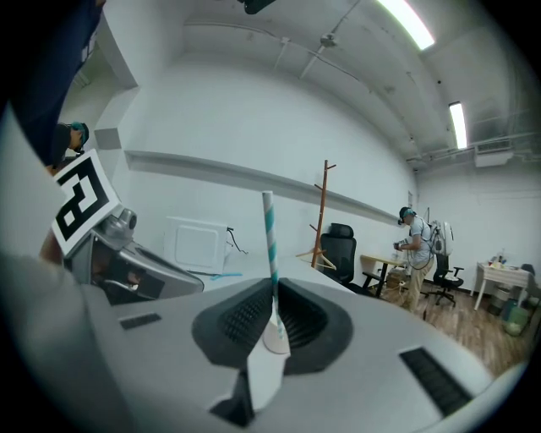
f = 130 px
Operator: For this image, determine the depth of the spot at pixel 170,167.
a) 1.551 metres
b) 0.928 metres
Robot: b) 0.928 metres
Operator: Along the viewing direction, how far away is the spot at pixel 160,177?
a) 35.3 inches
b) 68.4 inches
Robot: a) 35.3 inches
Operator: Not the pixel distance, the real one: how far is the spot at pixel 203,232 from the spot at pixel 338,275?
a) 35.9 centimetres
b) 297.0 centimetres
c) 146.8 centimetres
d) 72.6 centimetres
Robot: c) 146.8 centimetres
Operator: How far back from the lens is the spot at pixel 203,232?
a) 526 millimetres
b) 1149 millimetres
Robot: a) 526 millimetres
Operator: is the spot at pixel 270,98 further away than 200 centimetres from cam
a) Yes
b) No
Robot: b) No
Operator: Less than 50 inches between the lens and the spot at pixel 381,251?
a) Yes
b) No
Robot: b) No
